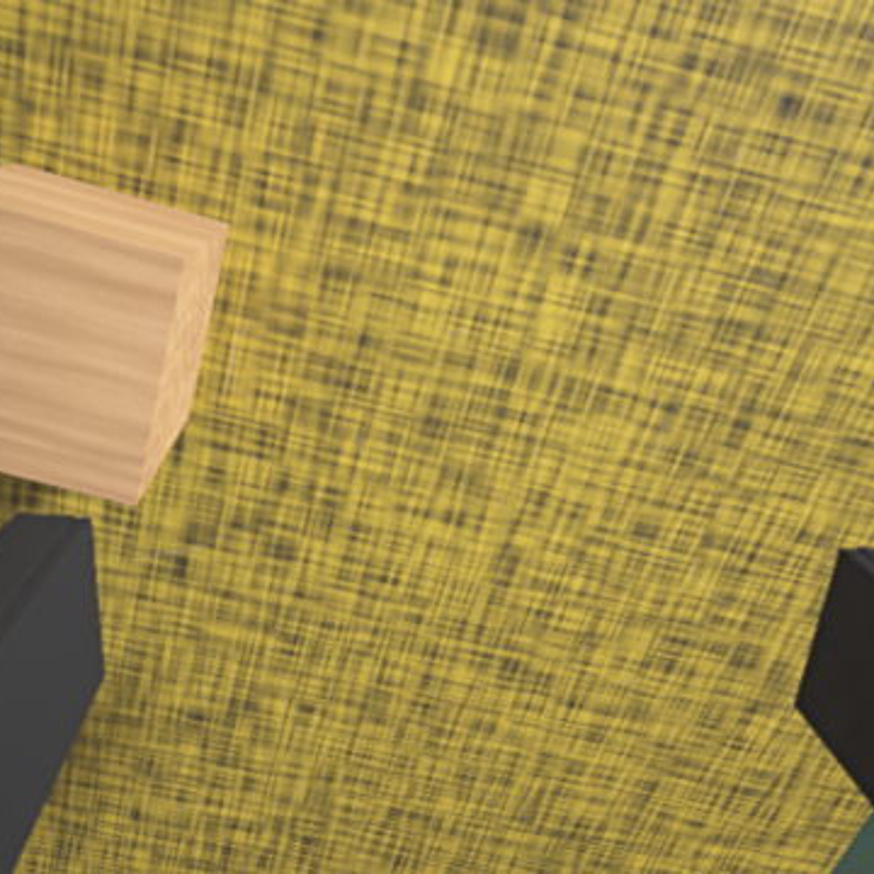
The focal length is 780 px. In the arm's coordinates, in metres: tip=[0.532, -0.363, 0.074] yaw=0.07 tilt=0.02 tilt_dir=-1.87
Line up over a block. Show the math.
Block: at (44, 326)
Going straight down, the gripper lands at: (414, 399)
Error right in the image ≈ -0.064 m
Error up in the image ≈ 0.025 m
Image right, in the arm's axes = (cos(yaw), sin(yaw)) = (cos(0.07), sin(0.07)) = (0.998, 0.070)
Image up, in the arm's axes = (-sin(yaw), cos(yaw)) = (-0.070, 0.998)
Move = error right × image right + error up × image up = -0.064 × (0.998, 0.070) + 0.025 × (-0.070, 0.998) = (-0.066, 0.020) m
New position = tip + move = (0.532, -0.363) + (-0.066, 0.020) = (0.466, -0.343) m
Distance to move = √((-0.066)² + 0.020²) = 0.069 m
Lined up before the move (within 0.02 m)? 0.069 ≥ 0.02, so no
